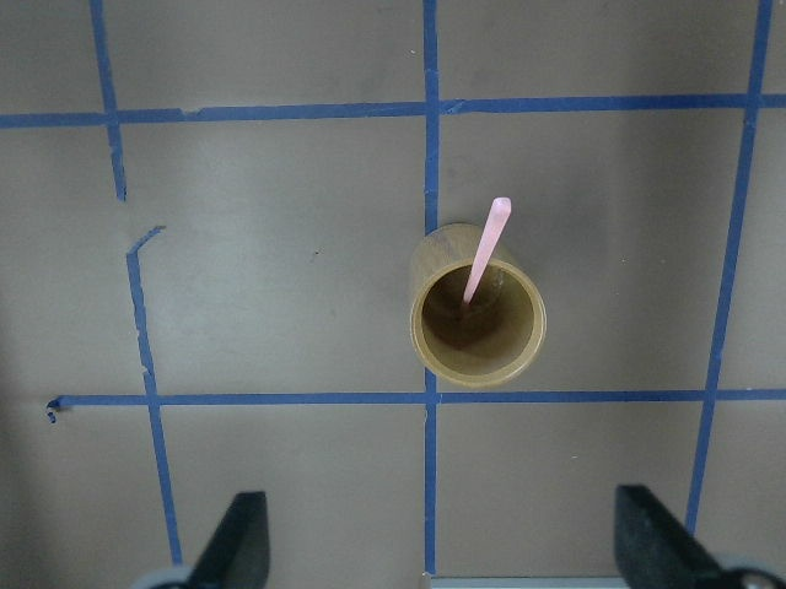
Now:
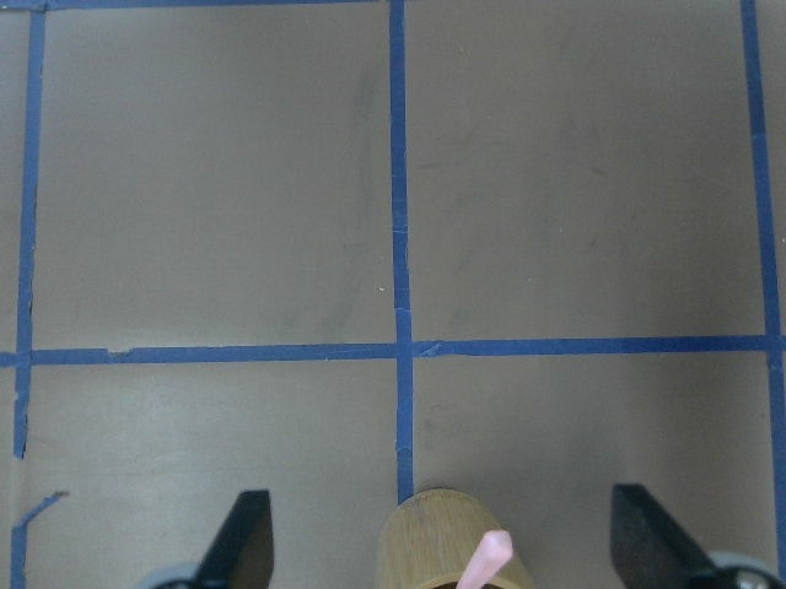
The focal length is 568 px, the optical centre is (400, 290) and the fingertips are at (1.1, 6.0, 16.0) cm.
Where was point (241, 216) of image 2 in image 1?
out of view
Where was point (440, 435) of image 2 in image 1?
[461, 180]
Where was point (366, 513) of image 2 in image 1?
[400, 242]
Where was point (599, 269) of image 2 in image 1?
[607, 32]
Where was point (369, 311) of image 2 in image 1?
[402, 72]
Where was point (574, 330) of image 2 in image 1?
[579, 89]
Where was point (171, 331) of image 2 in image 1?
[233, 93]
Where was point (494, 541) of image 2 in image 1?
[499, 203]
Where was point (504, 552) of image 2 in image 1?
[507, 208]
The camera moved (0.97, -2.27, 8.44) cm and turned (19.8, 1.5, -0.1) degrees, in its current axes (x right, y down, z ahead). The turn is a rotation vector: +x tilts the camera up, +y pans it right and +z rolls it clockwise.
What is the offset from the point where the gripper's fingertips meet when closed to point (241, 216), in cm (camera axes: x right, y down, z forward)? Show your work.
Match in image 1: out of view, so can't triangulate
Estimated depth: about 37.2 cm
Right of the camera = (x - centre x) * depth / focal length = (241 - 400) * 37.2 / 568 = -10.4 cm
Down from the camera = (y - centre y) * depth / focal length = (216 - 290) * 37.2 / 568 = -4.8 cm
Offset = (right, down, depth) - fingertips = (-10.4, -4.8, 37.2) - (1.1, 6.0, 16.0) = (-11.5, -10.8, 21.2) cm
Between the fingers? no
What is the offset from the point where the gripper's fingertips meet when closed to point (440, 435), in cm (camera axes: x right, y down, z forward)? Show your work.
Match in image 1: (461, 180)
Lens distortion: small
With the camera's turn undone = (461, 180) rotated by (-19.8, -1.5, 0.1) degrees = (446, 378)
Parallax in y = 378 - 435 = -57 px
Pixels from centre = 378 - 290 = 88 px
Depth = (focal length * move down - pixels from centre * move ahead) / parallax = (568 * (-2.27) - 88 * 8.44) / (-57) = (-1289.36 - 742.72) / (-57) = -2032.08 / (-57) = 35.7 cm
Right of the camera = (x - centre x) * depth / focal length = (440 - 400) * 35.7 / 568 = 2.5 cm
Down from the camera = (y - centre y) * depth / focal length = (435 - 290) * 35.7 / 568 = 9.1 cm
Offset = (right, down, depth) - fingertips = (2.5, 9.1, 35.7) - (1.1, 6.0, 16.0) = (1.4, 3.1, 19.7) cm
Between the fingers? no
